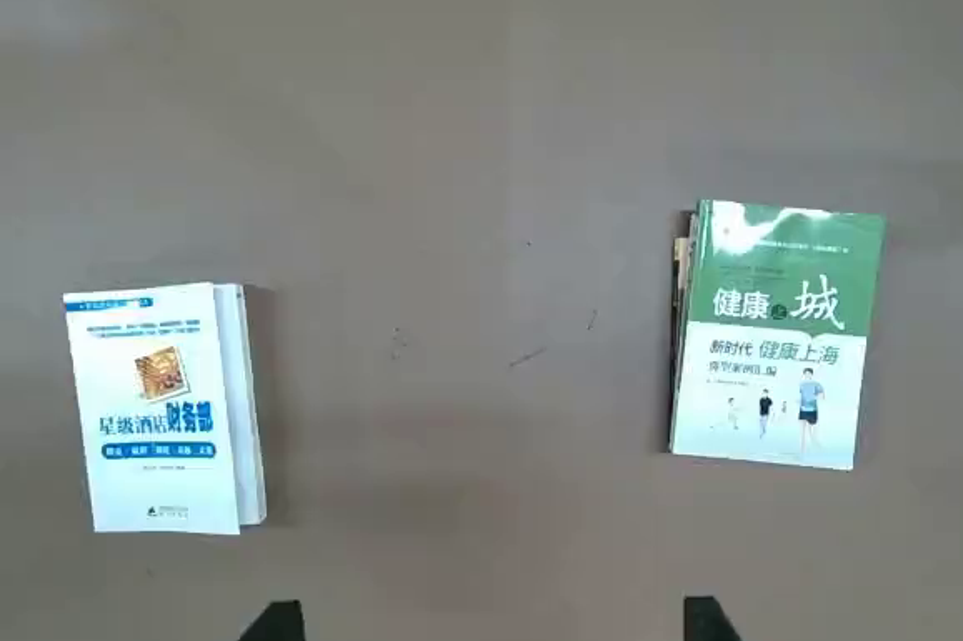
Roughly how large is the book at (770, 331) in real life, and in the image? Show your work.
True size ~ 23.6 cm
Edges: (758, 460), (782, 208)
Apparent size = sqrt((782 - 758)**2 + (460 - 208)**2) = 253 px
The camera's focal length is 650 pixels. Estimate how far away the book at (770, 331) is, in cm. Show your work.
Depth = focal length * true size / apparent size = 650 * 23.6 / 253 = 60.6 cm
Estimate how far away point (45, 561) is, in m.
0.660
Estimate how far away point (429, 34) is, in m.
0.615
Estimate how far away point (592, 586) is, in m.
0.666
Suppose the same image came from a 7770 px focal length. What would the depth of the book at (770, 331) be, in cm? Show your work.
Depth = focal length * true size / apparent size = 7770 * 23.6 / 253 = 724.8 cm
